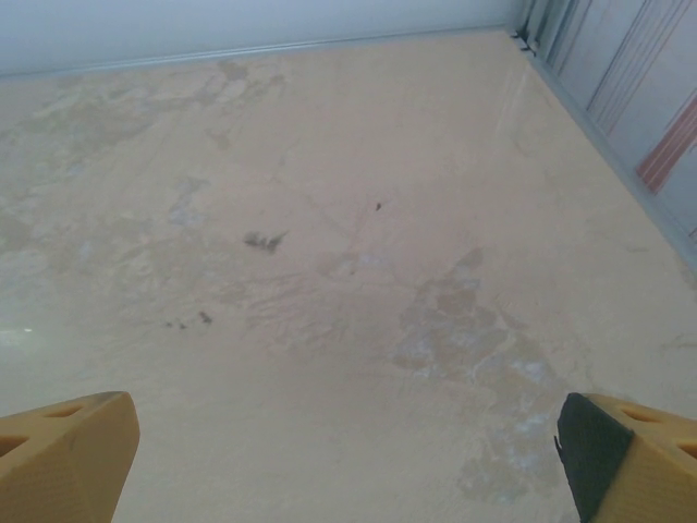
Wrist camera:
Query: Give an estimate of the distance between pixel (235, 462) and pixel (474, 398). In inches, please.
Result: Around 5.9 in, point to point.
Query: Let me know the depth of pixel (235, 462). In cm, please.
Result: Estimated at 24.8 cm.
